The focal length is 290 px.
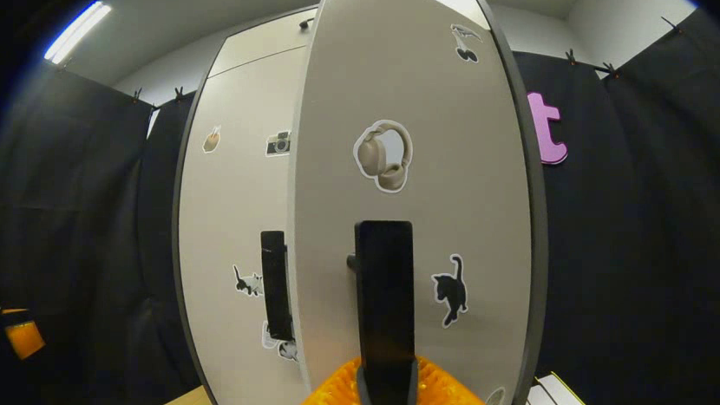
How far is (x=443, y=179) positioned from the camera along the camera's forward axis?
0.514 ft

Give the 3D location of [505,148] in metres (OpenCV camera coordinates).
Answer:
(0.104, -0.047, 0.181)

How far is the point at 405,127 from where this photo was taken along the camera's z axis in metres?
0.152

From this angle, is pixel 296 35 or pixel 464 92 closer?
pixel 464 92

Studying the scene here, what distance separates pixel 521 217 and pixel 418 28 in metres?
0.183

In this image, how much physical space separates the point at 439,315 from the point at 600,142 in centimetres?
68.1

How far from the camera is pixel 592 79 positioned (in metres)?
0.496

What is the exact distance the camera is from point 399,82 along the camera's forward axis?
156 mm

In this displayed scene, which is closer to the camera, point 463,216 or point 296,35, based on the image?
point 463,216

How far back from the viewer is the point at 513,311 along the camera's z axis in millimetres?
165

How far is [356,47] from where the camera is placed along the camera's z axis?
0.489 ft

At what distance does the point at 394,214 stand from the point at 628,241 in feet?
2.223

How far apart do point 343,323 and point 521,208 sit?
0.152 meters

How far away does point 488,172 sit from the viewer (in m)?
0.171

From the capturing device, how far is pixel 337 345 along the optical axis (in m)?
0.117

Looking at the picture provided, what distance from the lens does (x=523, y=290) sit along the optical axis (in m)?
0.171

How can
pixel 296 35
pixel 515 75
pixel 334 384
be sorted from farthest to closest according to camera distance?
pixel 296 35
pixel 515 75
pixel 334 384

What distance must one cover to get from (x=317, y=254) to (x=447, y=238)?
0.075 metres

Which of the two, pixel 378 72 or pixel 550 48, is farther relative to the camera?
pixel 550 48

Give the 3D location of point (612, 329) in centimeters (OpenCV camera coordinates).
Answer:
(60.4, 33.2, 38.8)

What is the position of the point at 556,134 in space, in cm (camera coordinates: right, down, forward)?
(45.0, -19.7, 51.6)

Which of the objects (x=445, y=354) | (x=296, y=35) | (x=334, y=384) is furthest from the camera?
(x=296, y=35)

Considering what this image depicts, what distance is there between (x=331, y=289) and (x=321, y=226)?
0.033m
